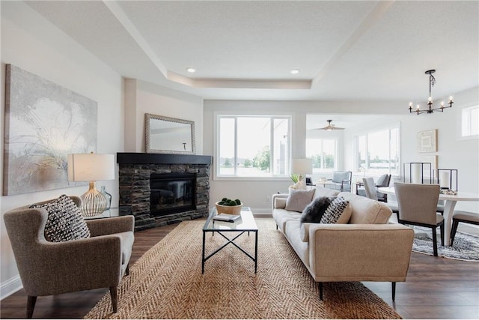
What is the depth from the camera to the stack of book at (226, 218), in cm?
270.9
